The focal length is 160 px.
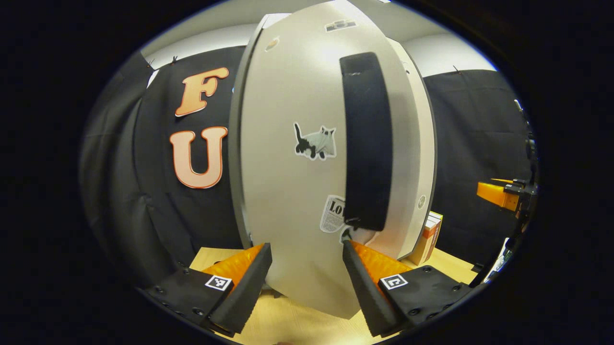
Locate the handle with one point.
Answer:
[365, 143]

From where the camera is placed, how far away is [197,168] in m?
0.635

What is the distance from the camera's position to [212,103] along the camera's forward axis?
1.950 feet

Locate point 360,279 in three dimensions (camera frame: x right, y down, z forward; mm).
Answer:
(36, 83, 76)

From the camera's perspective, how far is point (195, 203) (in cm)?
66.0

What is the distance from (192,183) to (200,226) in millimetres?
299

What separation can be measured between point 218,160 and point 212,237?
52.9 centimetres

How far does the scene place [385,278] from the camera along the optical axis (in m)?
0.063

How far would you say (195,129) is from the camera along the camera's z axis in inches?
23.39

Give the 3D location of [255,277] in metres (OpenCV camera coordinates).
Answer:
(-0.038, 0.088, 0.085)

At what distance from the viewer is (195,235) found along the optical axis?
683 mm

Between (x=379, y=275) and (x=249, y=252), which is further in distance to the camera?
(x=249, y=252)

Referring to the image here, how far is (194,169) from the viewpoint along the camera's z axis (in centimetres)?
63.1

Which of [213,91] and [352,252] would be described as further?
[213,91]

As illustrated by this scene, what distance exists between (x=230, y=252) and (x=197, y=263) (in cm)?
22.9

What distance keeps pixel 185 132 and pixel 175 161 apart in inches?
6.98

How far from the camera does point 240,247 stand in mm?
782

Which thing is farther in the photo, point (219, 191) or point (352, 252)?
point (219, 191)
